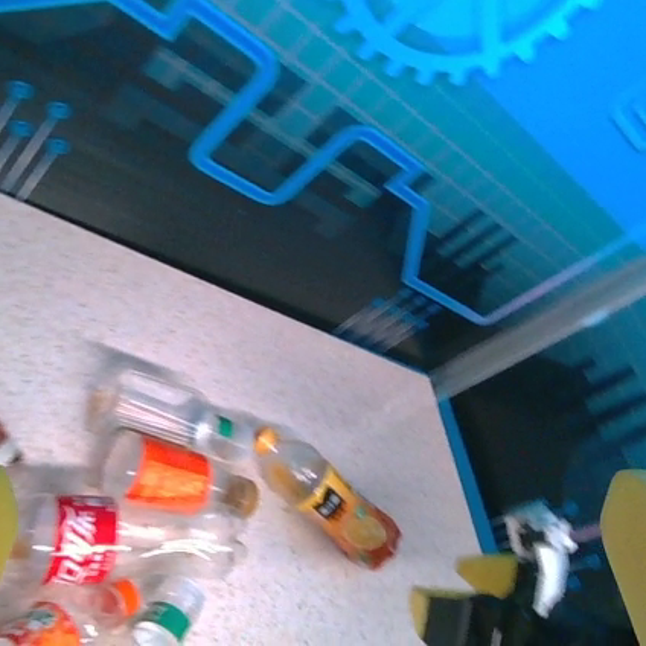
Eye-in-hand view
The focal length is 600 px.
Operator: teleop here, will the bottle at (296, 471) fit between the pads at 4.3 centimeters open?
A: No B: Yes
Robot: A: No
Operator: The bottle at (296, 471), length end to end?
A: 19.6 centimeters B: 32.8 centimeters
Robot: A: 19.6 centimeters
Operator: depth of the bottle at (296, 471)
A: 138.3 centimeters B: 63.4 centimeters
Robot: B: 63.4 centimeters
